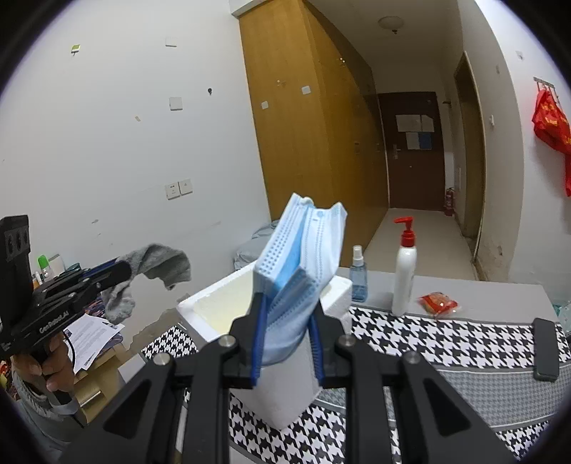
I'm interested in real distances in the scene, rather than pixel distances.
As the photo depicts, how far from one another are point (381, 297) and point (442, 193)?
3.580 m

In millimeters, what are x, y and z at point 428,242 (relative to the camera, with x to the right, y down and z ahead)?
(1655, 1, 2165)

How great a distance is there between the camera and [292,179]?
1585 mm

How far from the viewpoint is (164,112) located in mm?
940

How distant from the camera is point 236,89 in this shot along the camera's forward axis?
132.5 centimetres

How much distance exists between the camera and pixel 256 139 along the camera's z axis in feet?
5.184

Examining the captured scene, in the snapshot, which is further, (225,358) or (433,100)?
(433,100)

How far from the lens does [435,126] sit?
2539 millimetres

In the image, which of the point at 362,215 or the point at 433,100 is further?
the point at 433,100

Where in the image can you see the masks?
(300,257)

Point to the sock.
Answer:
(157, 264)

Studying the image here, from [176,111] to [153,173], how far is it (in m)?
0.404

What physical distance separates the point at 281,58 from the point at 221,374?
1784mm

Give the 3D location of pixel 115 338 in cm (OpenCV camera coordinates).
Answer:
(-47.2, 26.4, 42.4)

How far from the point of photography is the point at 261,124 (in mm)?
1518

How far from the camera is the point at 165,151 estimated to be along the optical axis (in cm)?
100.7

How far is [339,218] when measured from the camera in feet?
0.480

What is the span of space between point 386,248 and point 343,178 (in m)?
1.103

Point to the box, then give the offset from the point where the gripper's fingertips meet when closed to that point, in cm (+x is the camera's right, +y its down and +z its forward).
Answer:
(214, 303), offset (-10.6, 5.3, 17.1)

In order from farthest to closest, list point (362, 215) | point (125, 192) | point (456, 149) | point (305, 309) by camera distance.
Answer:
1. point (456, 149)
2. point (362, 215)
3. point (125, 192)
4. point (305, 309)
